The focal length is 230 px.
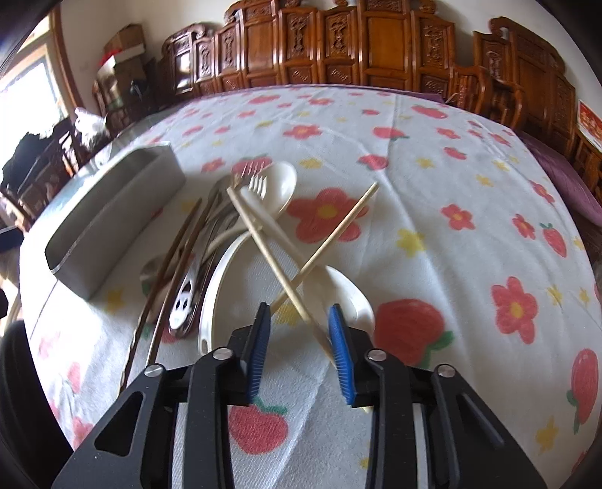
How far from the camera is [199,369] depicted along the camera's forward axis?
0.067 m

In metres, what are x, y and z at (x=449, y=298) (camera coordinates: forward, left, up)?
(0.133, -0.102, -0.030)

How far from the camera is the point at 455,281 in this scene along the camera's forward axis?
0.457ft

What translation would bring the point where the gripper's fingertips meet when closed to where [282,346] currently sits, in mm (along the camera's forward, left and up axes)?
(1, 11, -18)

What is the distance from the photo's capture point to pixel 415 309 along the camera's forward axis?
133mm

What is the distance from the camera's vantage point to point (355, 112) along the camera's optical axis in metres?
0.348

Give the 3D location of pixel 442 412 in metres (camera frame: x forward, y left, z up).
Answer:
(0.047, -0.043, -0.048)

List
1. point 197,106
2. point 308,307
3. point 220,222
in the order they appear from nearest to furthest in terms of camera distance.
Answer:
point 308,307 < point 220,222 < point 197,106

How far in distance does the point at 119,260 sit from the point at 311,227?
206mm

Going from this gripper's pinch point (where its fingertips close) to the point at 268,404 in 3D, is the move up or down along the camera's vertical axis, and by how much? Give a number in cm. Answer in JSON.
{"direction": "down", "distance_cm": 4.8}

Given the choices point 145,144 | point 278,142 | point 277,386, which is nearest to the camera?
point 277,386

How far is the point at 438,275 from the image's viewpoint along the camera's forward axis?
0.144 m

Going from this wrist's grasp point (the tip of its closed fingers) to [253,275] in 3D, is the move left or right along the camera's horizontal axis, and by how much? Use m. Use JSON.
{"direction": "left", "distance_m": 0.034}

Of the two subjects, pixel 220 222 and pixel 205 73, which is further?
pixel 205 73

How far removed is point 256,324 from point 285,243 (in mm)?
79

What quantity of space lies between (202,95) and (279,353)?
5.849 ft

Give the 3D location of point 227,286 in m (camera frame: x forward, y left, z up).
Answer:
(0.161, 0.052, -0.024)

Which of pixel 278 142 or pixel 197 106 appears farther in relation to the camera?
pixel 197 106

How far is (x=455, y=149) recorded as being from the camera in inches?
9.93

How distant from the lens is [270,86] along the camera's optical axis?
107.3 centimetres

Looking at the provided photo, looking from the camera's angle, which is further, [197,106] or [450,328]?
[197,106]

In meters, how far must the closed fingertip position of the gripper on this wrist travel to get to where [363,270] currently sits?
0.056

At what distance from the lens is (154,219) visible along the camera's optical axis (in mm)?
225

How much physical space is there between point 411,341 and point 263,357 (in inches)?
3.46

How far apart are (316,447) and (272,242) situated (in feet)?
0.476

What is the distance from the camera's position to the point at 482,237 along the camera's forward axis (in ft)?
0.520

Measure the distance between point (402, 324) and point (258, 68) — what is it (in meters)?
1.485
